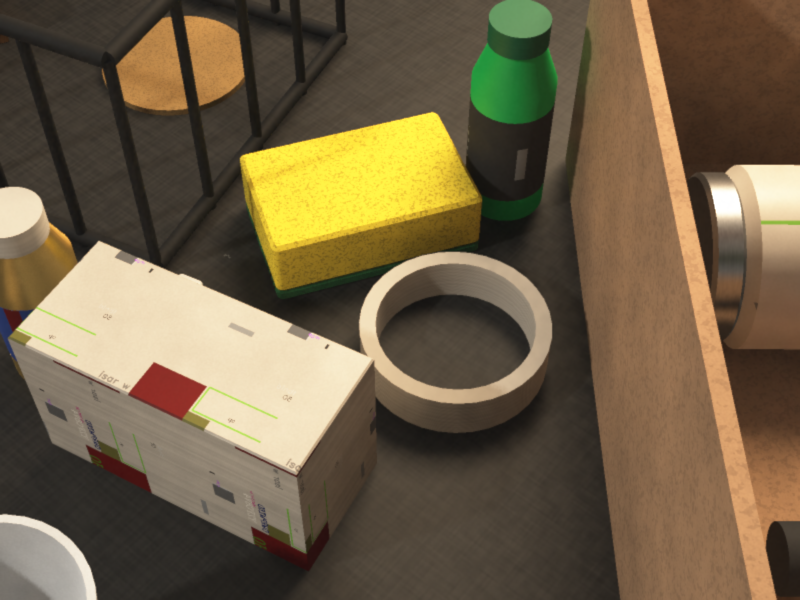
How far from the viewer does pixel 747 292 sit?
511 millimetres

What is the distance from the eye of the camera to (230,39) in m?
0.716

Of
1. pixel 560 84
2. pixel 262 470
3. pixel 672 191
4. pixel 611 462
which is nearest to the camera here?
pixel 672 191

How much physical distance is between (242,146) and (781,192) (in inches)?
11.51

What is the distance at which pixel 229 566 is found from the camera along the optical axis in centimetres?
49.5

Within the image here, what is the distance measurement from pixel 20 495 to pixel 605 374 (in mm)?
268

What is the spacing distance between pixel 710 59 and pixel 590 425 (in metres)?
0.201

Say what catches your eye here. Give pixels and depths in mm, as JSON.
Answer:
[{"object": "coaster", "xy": [161, 71], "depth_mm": 696}]

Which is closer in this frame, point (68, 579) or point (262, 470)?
point (68, 579)

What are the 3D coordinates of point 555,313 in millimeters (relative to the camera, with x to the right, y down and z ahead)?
(78, 7, 584)

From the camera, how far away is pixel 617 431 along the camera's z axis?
494 mm

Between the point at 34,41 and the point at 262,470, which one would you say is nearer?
the point at 262,470

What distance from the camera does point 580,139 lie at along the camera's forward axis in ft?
1.968

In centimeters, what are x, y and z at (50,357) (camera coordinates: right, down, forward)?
(-14.0, 2.3, 46.6)

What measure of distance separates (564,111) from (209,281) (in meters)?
0.235

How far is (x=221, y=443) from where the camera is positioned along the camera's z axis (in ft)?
1.457

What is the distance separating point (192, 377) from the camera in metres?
0.459

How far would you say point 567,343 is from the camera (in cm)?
57.2
